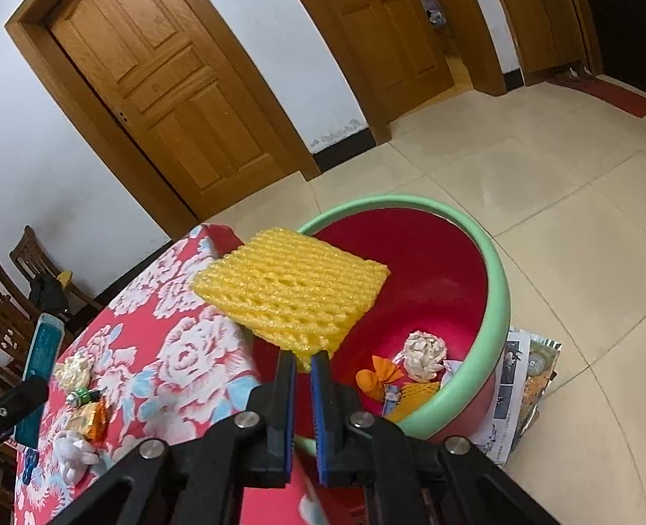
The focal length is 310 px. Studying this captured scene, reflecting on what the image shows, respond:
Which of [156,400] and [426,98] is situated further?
[426,98]

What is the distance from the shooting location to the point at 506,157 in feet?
3.638

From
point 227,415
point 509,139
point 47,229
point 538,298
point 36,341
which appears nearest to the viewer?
point 36,341

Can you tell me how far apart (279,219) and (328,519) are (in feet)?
4.934

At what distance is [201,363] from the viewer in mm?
236

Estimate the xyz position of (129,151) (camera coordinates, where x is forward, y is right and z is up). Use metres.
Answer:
(1.536, -1.161, 0.699)

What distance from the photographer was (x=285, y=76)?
4.396 ft

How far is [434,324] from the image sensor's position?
42.0cm

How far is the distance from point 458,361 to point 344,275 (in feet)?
1.056

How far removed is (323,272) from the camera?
0.157 metres

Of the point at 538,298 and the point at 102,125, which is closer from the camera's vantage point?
the point at 538,298

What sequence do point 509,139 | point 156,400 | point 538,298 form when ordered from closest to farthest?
point 156,400
point 538,298
point 509,139

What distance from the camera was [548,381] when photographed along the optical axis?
1.059 feet

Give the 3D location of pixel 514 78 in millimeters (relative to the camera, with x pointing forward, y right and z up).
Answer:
(1469, 1263, 1212)

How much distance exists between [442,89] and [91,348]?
2.361m

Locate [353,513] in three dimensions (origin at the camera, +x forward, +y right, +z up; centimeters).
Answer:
(18.6, 2.9, -19.7)

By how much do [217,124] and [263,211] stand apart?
0.614 metres

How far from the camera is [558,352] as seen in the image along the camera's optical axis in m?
0.332

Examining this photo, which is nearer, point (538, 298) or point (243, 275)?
point (243, 275)

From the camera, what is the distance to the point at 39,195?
4.411 feet

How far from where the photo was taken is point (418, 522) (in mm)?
41

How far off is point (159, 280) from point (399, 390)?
378 mm

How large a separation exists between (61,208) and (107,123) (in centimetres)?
63.5
